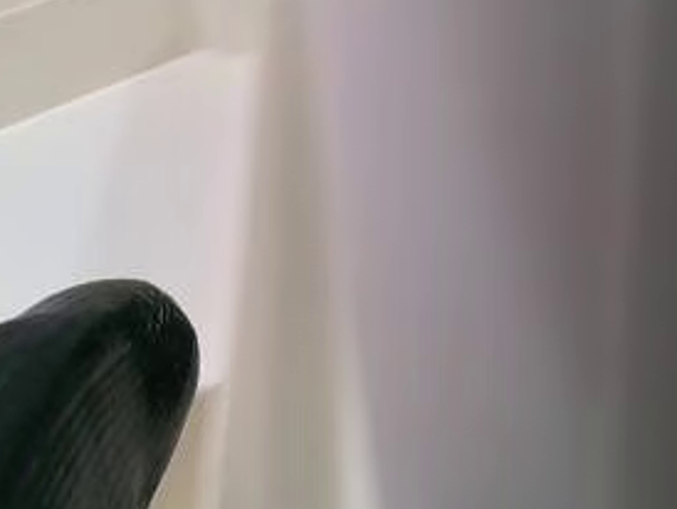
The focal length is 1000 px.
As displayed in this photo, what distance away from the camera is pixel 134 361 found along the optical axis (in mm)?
83

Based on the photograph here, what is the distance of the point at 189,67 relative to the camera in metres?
0.294

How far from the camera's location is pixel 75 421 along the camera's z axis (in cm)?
7.3

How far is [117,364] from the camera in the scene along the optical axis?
0.080 meters

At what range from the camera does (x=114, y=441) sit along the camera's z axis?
8.0 cm

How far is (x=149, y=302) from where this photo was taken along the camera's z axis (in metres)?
0.103
